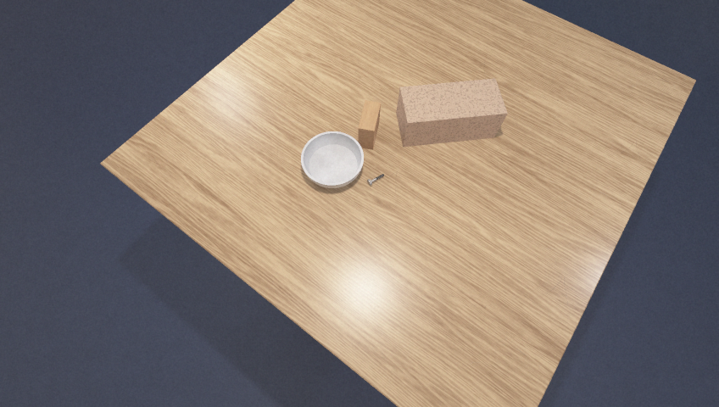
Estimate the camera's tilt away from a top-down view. ~25°.
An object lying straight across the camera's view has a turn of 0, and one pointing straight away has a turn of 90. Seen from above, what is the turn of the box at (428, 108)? ~7°.
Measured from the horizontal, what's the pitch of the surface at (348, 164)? ~0°.
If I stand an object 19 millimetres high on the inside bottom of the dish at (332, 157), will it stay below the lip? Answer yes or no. Yes.
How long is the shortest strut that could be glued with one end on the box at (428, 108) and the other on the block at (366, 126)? ~44 millimetres.
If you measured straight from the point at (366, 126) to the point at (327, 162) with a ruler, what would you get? ~118 millimetres.
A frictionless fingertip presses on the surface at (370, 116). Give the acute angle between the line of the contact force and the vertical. ~0°.
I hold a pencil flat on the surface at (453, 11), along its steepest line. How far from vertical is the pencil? ~90°.
